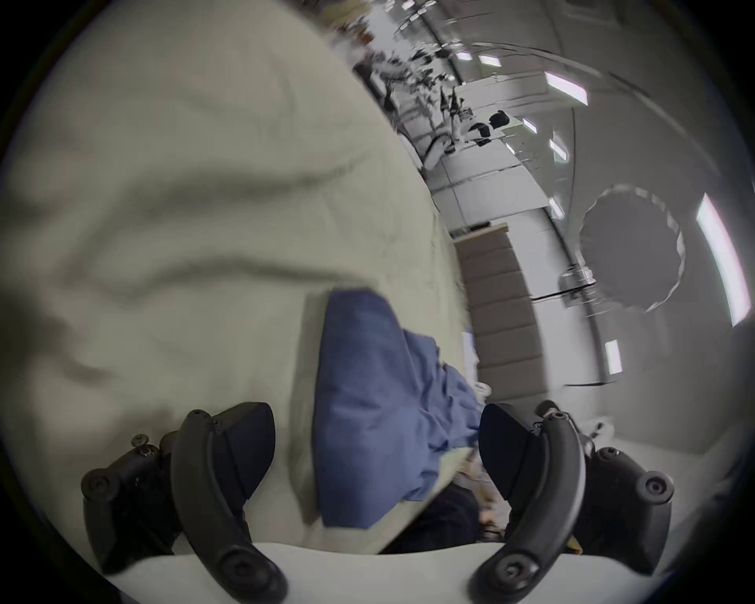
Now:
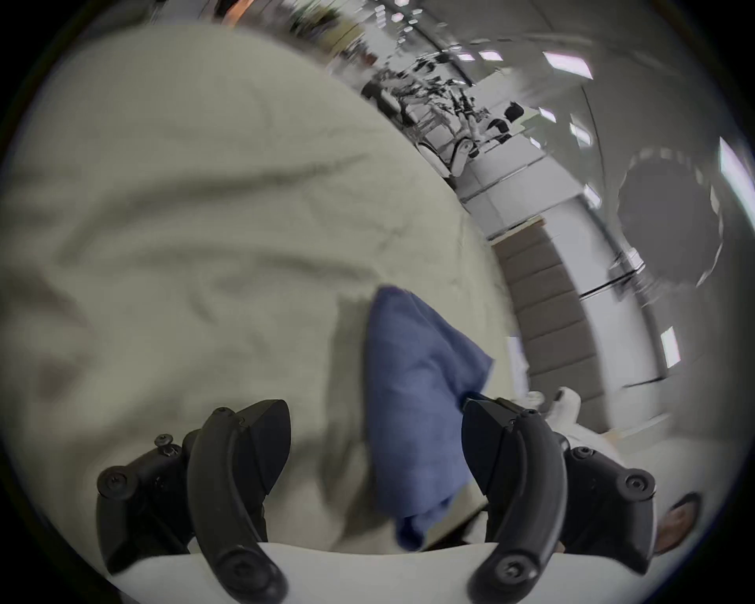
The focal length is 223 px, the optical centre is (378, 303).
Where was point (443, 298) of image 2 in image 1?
[421, 301]
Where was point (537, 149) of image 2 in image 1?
[512, 156]
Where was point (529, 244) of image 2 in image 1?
[490, 248]
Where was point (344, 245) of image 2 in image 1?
[359, 255]
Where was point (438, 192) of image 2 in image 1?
[420, 192]
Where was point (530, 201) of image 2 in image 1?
[495, 205]
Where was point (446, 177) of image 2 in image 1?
[419, 169]
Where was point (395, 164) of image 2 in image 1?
[388, 162]
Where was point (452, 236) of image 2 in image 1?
[427, 238]
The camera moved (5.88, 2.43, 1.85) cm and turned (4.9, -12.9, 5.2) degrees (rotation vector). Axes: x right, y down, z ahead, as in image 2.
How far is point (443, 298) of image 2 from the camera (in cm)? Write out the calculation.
In image 1: (421, 301)
Lens distortion: small
Corrected for the turn = (421, 301) rotated by (-4.9, 12.9, -5.2) degrees = (477, 314)
Disparity in x = 477 − 443 = 34 px
Pixels from centre = 477 − 378 = 99 px
Depth = (focal length × move right − pixels from centre × move ahead) / disparity = (223 × 5.88 − 99 × 1.85) / 34 = (1311.24 − 183.15) / 34 = 1128.09 / 34 = 33.2 cm
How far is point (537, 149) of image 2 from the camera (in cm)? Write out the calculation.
In image 1: (512, 156)
Lens distortion: too large to triangulate
Estimated depth ≈ 239.1 cm
